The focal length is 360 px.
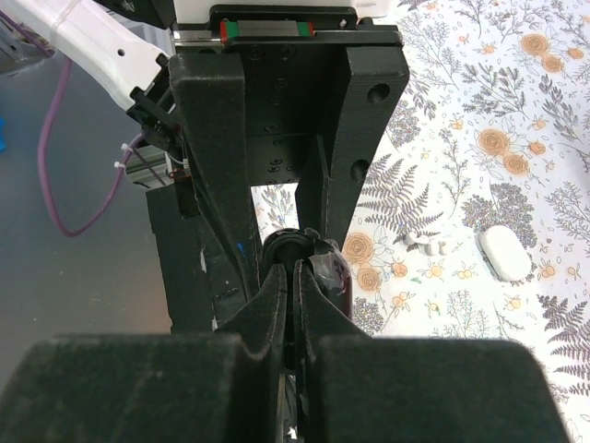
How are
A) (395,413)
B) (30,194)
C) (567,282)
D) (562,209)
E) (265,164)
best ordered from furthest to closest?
(30,194) > (562,209) > (567,282) > (265,164) > (395,413)

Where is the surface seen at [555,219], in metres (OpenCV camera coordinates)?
(0.323, -0.008, 0.444)

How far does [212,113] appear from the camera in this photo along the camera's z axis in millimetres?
114

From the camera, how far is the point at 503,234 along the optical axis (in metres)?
0.420

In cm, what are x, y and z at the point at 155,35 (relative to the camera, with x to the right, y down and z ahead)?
(-23.1, -31.3, 59.2)

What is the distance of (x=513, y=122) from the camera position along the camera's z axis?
49.0 cm

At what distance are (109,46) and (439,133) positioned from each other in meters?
0.407

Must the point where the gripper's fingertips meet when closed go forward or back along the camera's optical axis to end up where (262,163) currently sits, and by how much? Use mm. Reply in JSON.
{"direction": "forward", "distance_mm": 24}

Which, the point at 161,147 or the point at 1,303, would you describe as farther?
the point at 1,303

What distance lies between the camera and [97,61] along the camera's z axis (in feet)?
1.128

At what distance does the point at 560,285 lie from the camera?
0.419m

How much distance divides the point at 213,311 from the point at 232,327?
377 mm

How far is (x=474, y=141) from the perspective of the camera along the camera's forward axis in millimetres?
486

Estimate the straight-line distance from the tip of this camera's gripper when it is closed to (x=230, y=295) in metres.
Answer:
0.316

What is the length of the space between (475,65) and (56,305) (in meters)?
0.664

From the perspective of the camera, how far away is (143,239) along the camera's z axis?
480 mm

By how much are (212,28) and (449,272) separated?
1.313 feet

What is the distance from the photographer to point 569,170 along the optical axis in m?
0.463

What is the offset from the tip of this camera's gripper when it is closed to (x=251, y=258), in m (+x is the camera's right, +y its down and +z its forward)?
(-0.017, -0.005, 0.002)

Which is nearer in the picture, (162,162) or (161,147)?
(161,147)

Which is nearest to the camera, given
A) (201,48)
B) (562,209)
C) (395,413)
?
(395,413)

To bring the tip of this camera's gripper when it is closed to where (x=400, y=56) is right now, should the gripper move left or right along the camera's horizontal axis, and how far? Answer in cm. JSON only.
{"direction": "right", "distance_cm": 3.6}

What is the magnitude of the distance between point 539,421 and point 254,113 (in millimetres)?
131

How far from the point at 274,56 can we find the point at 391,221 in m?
0.370

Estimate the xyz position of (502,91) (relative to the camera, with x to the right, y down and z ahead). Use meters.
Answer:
(0.293, -0.189, 0.507)

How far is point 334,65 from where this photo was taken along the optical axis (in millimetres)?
124

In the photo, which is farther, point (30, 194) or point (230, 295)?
point (30, 194)
